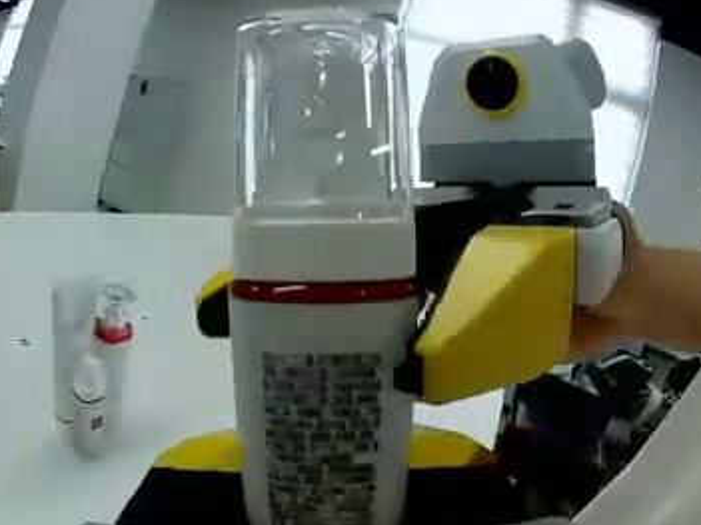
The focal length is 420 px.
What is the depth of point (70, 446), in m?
0.34
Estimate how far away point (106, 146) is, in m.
2.67
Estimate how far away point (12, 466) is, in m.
0.27
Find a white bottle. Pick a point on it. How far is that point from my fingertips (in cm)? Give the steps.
Where the fingertips would meet: at (308, 396), depth ≈ 12.4 cm
White bottle: at (322, 226), depth ≈ 6.3 cm
Forward = object depth − fingertip depth = 6.3 − 12.4 = -6.1 cm
Right of the fingertips ≈ 0.3 cm
Down from the fingertips ≈ -5.2 cm
Distance = √(forward² + right² + down²) = √((-6.1)² + 0.3² + (-5.2)²) = 8.0 cm
